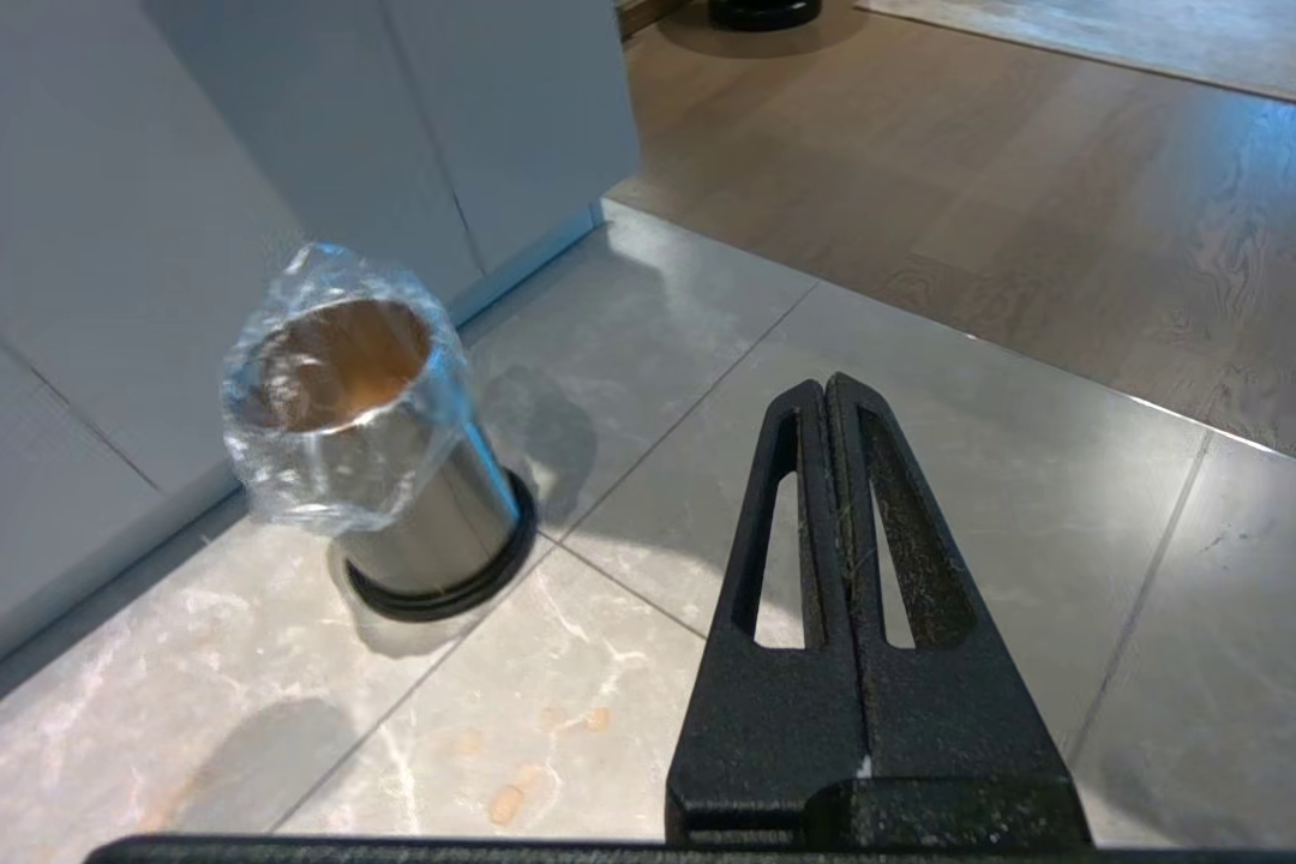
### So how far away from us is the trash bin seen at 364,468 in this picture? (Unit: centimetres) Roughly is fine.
68 centimetres.

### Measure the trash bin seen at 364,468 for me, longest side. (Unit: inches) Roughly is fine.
15 inches.

